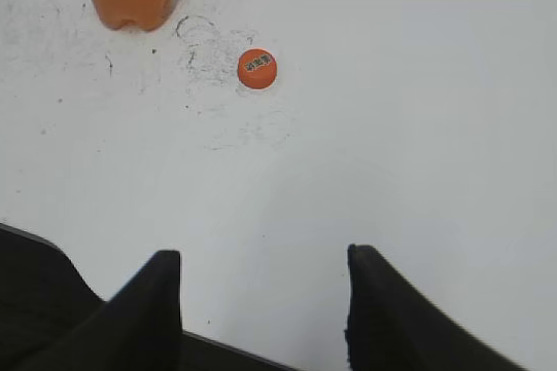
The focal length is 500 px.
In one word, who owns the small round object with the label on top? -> Unknown; the photo can't show who owns it.
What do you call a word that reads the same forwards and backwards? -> A palindrome
Could you tell me the width of the object at [257, 68], in cm? Digits only. -> 2.9
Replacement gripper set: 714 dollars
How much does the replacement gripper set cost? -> The replacement gripper set costs 714 dollars.
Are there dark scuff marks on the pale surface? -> Yes, there are dark scuffs and specks on it.
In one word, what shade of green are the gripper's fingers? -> Black; they aren't green.
